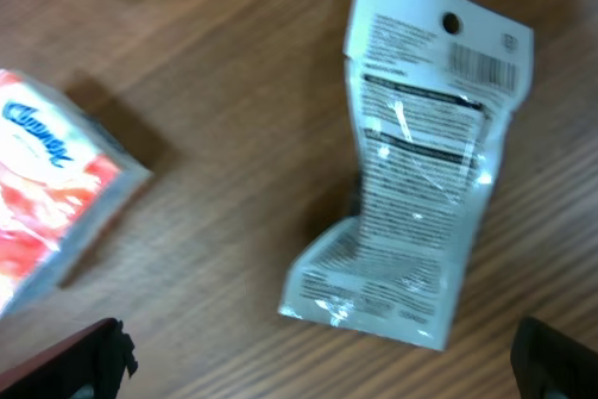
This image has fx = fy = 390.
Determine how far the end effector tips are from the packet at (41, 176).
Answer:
107 millimeters.
